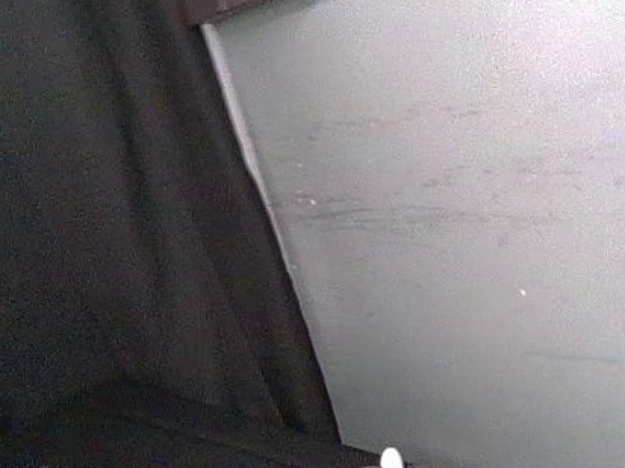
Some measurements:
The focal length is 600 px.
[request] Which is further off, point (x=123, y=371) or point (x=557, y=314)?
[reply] Point (x=123, y=371)
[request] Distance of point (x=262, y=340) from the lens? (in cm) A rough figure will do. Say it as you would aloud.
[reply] One hundred two centimetres
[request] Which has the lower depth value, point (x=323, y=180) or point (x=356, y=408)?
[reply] Point (x=323, y=180)
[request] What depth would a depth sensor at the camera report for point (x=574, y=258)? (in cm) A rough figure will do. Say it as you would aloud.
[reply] Sixty-nine centimetres
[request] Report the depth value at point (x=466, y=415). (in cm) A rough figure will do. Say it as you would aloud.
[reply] Eighty-nine centimetres
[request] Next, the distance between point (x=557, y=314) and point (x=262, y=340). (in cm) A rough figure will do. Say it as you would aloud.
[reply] Fifty centimetres
